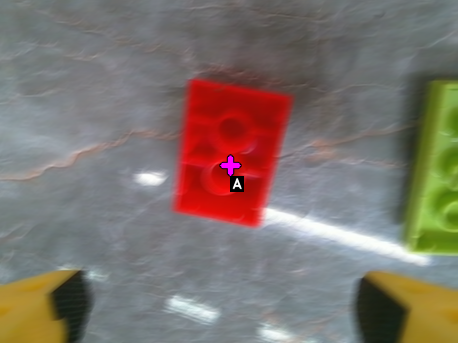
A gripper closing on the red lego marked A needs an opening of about 0.033 meters.
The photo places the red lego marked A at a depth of 0.120 meters.
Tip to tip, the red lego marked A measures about 0.048 meters.
